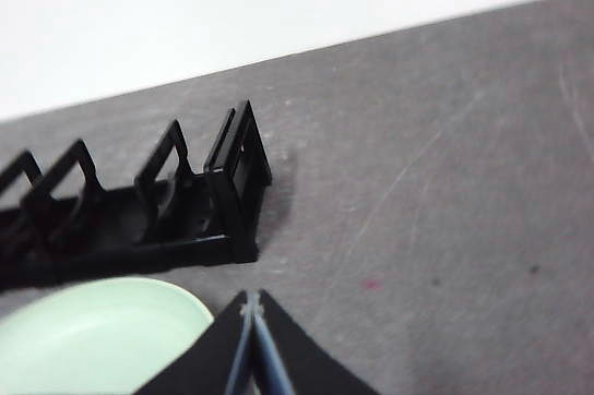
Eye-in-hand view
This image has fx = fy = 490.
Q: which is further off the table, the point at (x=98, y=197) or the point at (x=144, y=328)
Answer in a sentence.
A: It's the point at (x=98, y=197).
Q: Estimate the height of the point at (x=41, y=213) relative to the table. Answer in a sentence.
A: It's 56 millimeters up.
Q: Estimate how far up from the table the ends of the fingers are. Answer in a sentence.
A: The tips are 127 millimeters up.
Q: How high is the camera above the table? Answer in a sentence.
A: It's 218 millimeters up.
